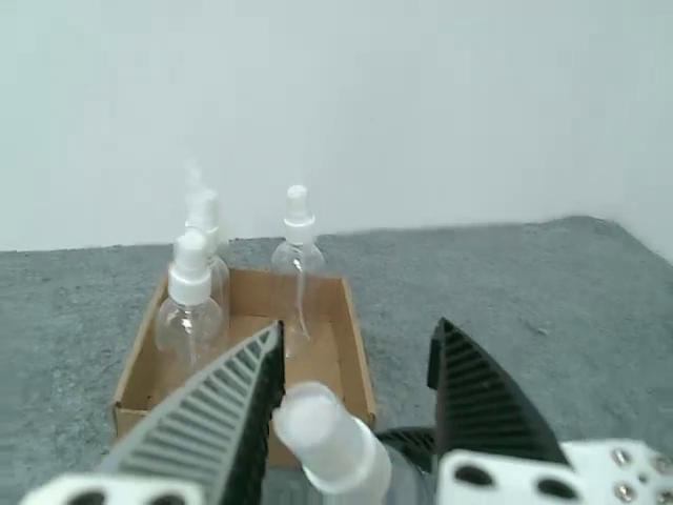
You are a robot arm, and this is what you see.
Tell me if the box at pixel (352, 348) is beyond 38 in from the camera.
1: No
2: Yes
1
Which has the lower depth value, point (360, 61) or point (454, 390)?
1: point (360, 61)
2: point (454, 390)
2
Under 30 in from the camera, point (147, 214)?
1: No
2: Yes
2
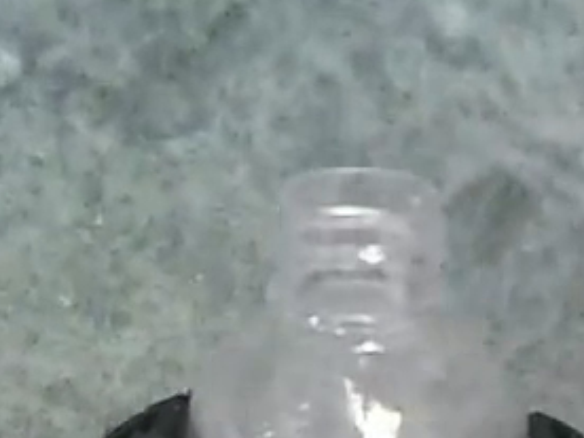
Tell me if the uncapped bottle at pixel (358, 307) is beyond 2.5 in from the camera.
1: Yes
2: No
1
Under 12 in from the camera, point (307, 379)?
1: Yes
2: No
1
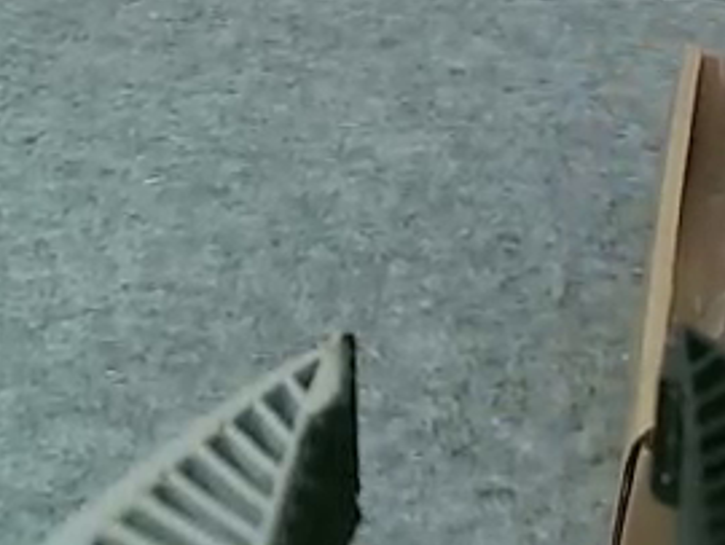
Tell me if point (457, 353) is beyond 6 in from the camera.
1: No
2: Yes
2
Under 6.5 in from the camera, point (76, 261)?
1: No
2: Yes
1
